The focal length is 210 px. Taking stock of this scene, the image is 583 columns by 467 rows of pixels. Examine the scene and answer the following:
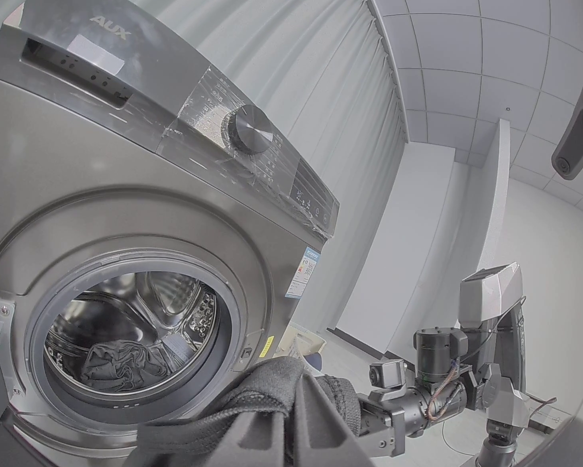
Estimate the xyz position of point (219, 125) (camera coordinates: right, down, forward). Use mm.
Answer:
(-76, -119, 207)

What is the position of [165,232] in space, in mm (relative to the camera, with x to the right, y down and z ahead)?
(-140, -4, 210)

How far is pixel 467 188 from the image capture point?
7.697 feet

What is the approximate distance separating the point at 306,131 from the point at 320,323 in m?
1.77

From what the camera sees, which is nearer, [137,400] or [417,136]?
[137,400]

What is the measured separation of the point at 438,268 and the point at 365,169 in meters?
1.56

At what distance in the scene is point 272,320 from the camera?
392mm

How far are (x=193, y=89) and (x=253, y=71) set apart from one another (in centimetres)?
82.0

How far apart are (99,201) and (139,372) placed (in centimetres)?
42.0

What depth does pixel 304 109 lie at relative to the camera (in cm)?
104.8

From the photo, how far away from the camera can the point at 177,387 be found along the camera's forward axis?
306mm

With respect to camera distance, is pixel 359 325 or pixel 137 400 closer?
pixel 137 400

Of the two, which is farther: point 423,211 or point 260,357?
point 423,211

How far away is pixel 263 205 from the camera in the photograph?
0.29 metres

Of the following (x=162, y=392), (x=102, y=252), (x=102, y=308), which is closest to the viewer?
(x=102, y=252)

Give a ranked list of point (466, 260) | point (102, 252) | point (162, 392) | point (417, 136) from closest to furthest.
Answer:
point (102, 252) → point (162, 392) → point (466, 260) → point (417, 136)

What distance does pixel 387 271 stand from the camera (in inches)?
92.13

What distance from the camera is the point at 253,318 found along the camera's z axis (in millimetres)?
357

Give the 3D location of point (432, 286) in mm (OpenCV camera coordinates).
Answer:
(1721, 602, 2171)

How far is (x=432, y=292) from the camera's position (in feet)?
7.05

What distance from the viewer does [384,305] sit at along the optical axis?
223.1 centimetres

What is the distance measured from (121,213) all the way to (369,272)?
2561 millimetres

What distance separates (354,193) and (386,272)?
3.815 ft
